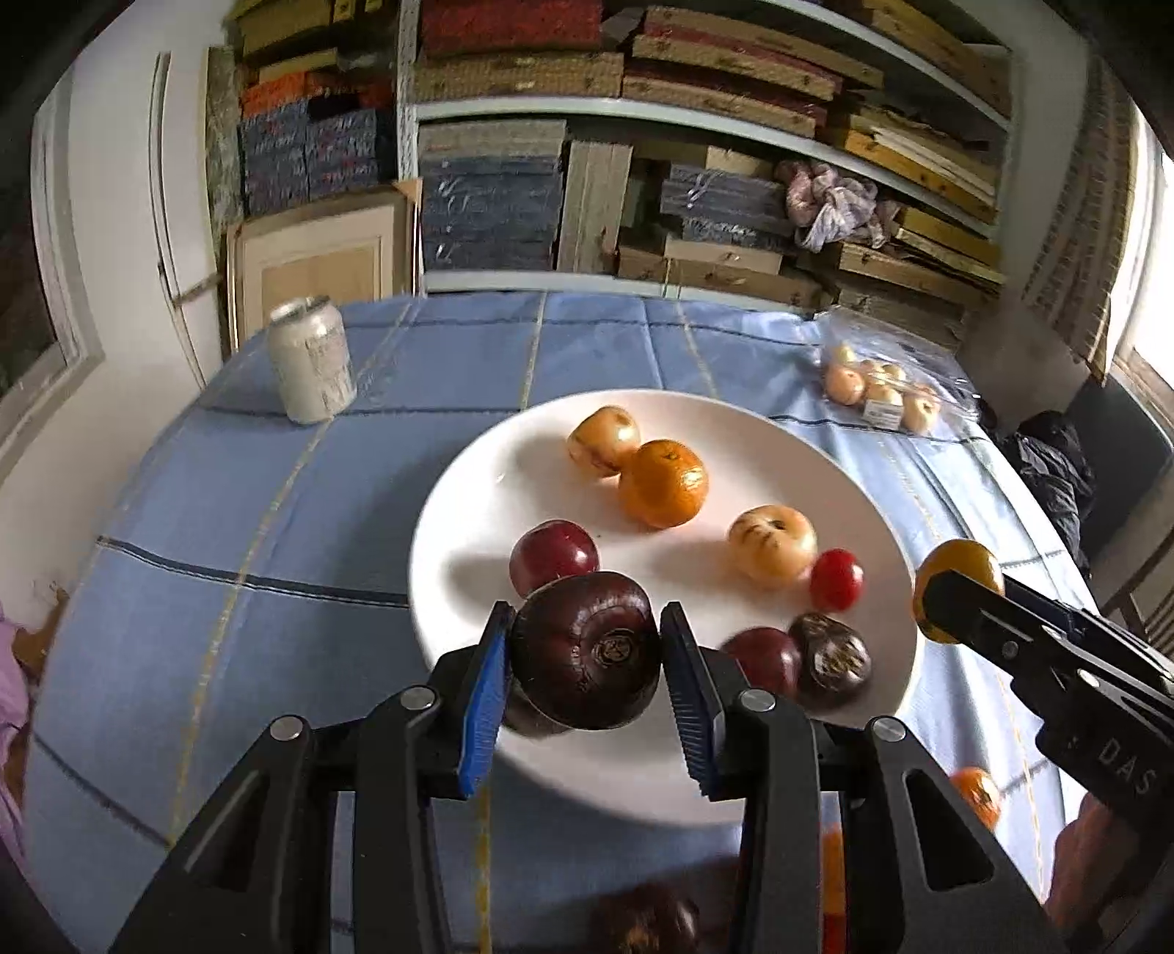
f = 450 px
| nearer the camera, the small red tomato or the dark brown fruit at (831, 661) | the dark brown fruit |
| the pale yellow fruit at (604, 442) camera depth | 24 cm |
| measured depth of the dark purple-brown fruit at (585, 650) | 10 cm |
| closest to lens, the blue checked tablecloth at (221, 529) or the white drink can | the blue checked tablecloth |
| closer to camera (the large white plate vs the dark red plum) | the dark red plum |
